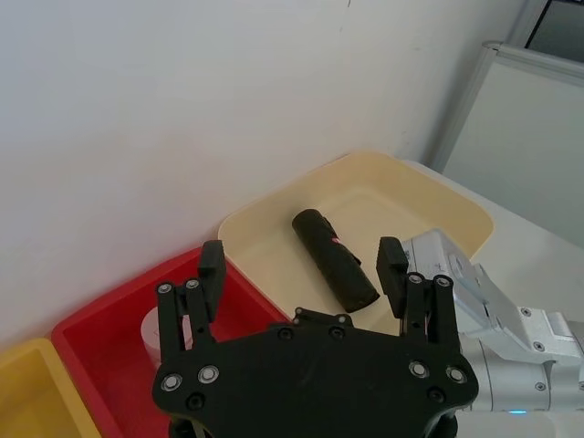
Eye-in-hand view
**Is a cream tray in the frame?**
yes

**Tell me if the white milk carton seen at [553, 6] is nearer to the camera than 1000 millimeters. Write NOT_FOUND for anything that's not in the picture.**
NOT_FOUND

